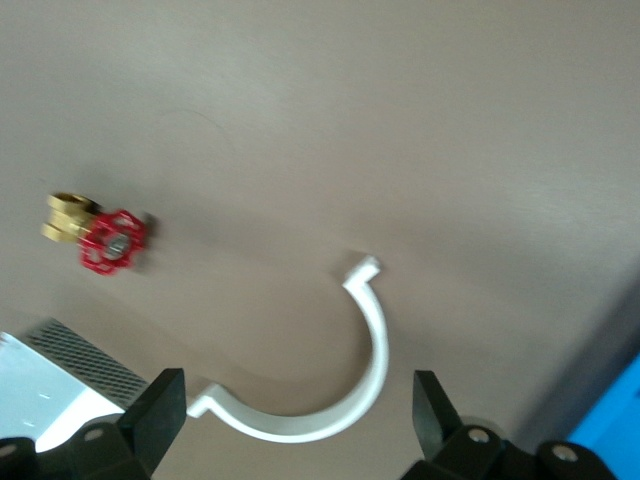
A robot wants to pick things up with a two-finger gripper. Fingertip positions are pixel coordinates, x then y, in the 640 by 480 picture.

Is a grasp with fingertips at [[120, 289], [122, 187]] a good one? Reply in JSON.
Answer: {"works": true}

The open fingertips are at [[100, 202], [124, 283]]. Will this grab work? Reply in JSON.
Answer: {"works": true}

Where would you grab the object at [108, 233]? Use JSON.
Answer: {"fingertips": [[105, 284], [137, 191]]}

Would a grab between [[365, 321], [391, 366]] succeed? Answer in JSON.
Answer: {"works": false, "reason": "finger_hits_object"}

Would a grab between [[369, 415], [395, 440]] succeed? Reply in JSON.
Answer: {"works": false, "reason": "misses"}

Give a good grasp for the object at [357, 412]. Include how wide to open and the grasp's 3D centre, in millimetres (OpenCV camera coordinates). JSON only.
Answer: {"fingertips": [[324, 385], [364, 427]], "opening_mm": 51, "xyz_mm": [18, 136, 323]}

